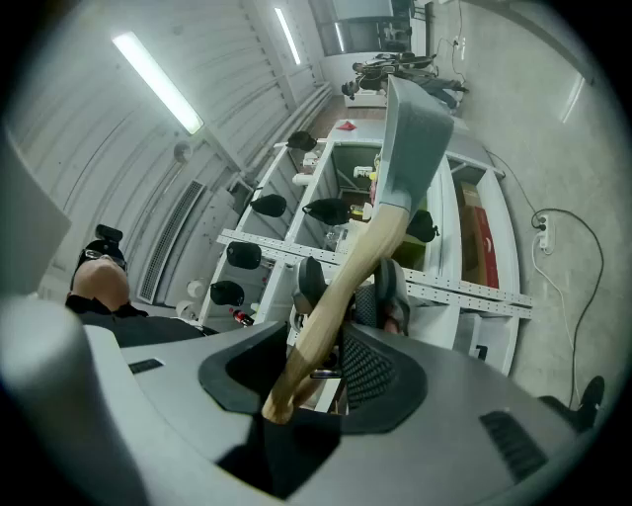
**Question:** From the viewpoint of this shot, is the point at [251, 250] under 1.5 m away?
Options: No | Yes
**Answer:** Yes

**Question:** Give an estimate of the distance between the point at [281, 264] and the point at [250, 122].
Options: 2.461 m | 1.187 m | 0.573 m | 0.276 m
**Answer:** 2.461 m

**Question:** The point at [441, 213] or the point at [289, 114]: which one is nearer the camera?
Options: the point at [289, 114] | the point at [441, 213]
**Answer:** the point at [441, 213]

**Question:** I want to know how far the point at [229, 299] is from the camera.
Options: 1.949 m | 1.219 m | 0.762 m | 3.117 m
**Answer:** 0.762 m

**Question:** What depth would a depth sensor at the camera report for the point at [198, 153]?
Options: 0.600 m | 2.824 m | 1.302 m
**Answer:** 1.302 m

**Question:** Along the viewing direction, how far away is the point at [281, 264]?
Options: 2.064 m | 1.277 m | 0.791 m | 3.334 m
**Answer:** 0.791 m

